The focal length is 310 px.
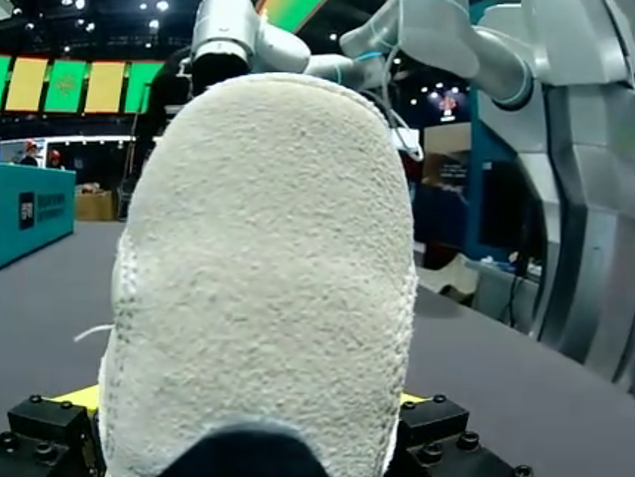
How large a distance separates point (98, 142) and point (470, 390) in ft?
17.075

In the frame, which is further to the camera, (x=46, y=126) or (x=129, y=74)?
(x=129, y=74)

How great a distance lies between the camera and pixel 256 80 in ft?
0.202

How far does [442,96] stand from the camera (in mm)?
4406

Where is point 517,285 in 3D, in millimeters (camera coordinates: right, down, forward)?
(724, 139, 939)

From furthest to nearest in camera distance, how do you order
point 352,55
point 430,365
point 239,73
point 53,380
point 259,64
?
point 352,55 → point 259,64 → point 239,73 → point 430,365 → point 53,380

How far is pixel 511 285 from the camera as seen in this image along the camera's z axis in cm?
96.5

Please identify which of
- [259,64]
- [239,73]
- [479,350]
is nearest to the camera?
[479,350]

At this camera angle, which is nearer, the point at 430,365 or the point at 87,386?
the point at 87,386

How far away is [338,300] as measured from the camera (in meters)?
0.054

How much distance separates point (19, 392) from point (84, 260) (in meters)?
0.316

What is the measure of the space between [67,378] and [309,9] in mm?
5534

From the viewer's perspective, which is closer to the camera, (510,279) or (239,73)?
(239,73)

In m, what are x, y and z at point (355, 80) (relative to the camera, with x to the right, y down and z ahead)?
(0.106, -0.377, 0.681)

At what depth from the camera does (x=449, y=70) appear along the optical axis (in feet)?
1.483

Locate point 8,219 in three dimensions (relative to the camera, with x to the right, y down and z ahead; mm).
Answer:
(-393, -41, 256)

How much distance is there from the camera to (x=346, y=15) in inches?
175.09

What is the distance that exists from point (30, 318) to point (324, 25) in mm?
5968

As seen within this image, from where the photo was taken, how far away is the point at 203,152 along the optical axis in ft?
0.182

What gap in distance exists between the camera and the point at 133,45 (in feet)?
13.215

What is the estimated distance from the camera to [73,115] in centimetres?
365.4

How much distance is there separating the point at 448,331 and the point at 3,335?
38.8 cm

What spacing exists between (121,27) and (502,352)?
627.8cm
